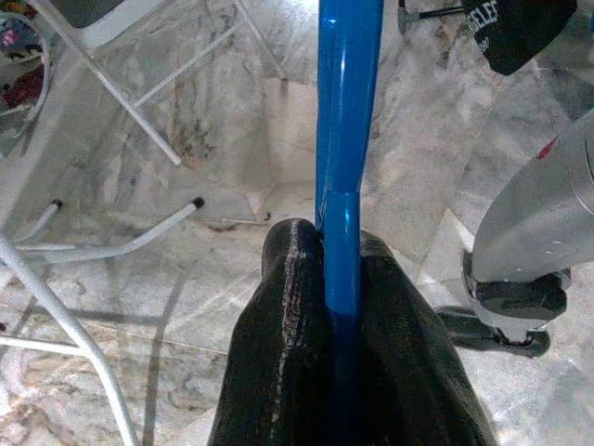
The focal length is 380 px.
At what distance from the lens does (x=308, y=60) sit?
1115mm

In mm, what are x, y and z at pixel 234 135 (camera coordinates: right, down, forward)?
(-187, -247, 1060)

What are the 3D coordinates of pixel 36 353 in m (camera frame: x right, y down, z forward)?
(-0.641, 0.315, 0.912)

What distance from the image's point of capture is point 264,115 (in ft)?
3.48

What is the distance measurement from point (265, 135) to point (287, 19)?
468mm

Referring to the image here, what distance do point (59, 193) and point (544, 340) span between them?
4.202ft

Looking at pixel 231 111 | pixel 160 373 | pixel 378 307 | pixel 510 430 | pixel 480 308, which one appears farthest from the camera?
pixel 231 111

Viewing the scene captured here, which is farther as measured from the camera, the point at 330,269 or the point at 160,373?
the point at 160,373

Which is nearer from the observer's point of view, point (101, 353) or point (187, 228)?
point (101, 353)

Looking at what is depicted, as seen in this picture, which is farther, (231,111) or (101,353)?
(231,111)

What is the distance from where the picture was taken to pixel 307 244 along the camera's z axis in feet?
0.24

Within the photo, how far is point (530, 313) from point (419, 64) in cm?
82.4

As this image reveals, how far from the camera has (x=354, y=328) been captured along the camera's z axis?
0.210 ft

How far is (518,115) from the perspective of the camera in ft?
2.88

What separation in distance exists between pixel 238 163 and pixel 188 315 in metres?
0.41

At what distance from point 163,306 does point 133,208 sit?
1.032 feet

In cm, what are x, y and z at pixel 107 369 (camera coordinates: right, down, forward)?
(-37.6, 28.3, 72.9)

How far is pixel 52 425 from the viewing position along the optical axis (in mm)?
825

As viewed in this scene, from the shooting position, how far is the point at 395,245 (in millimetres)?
801

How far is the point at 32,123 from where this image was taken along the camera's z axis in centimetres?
133.3

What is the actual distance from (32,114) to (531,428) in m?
1.68

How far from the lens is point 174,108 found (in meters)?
1.17

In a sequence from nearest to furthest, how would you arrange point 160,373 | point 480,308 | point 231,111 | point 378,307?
point 378,307 < point 480,308 < point 160,373 < point 231,111
